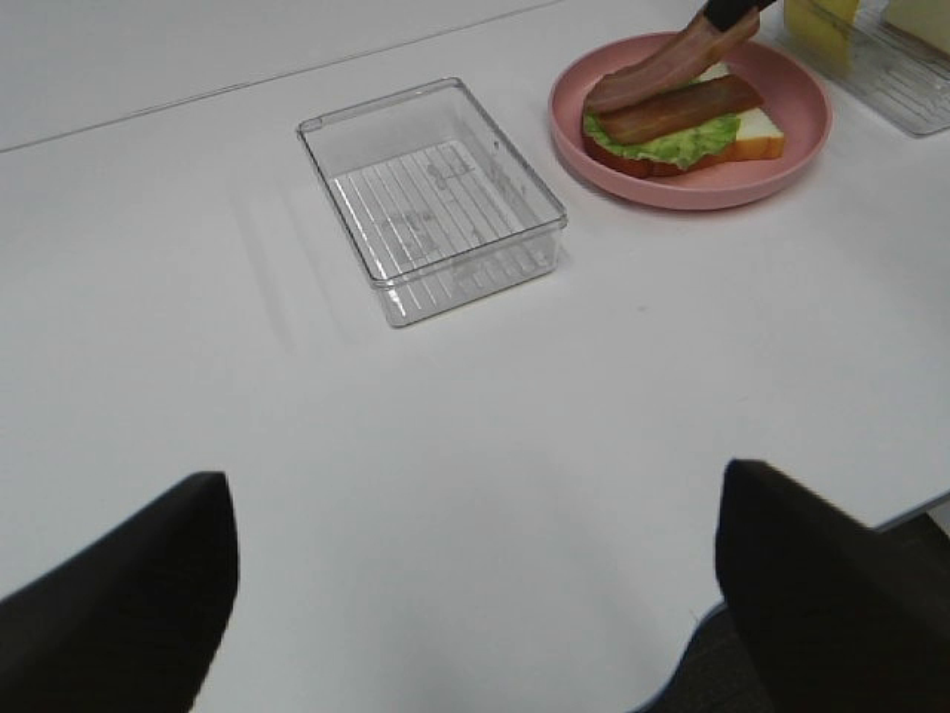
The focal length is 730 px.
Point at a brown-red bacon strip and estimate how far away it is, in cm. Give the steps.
Pixel: (690, 104)
Opposite edges: (605, 132), (751, 86)
Apparent size = √((751 - 605)² + (132 - 86)²) = 153 px
Real size ≈ 12.3 cm
Distance = focal length · real size / apparent size = 730 · 12.3 / 153 = 58.7 cm
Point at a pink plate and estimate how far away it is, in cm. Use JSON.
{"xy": [796, 100], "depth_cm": 57.8}
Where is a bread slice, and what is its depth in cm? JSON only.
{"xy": [760, 140], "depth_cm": 54.3}
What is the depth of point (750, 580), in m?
0.11
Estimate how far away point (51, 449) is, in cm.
43.2
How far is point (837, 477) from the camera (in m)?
0.39
